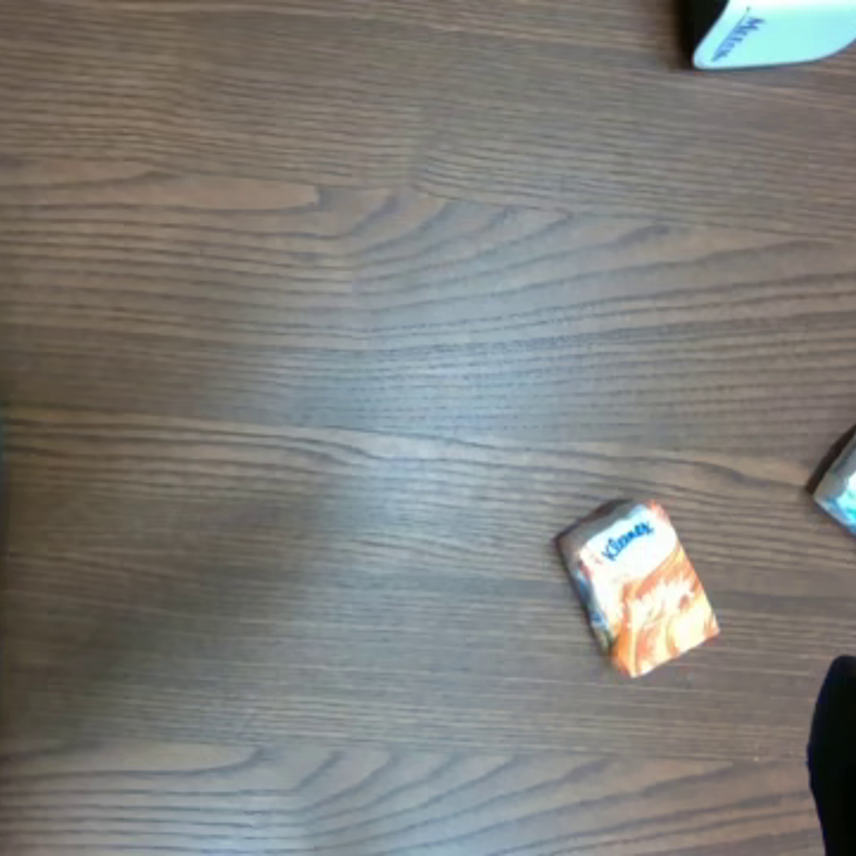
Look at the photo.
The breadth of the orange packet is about 53 millimeters.
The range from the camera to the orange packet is 375 millimeters.
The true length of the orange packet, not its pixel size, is 79 millimeters.
